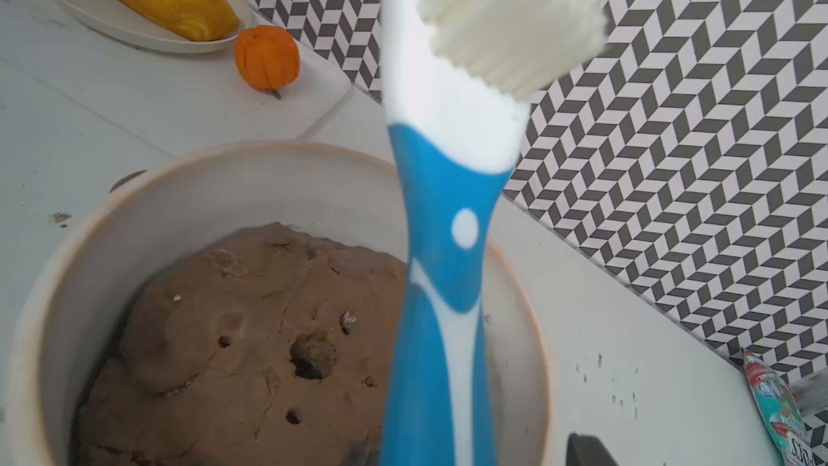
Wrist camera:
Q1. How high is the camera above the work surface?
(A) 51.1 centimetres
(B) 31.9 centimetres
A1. B

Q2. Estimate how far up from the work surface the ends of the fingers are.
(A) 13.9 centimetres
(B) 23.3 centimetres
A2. B

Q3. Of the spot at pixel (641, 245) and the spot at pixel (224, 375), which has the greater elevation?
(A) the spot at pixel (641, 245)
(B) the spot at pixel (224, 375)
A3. B

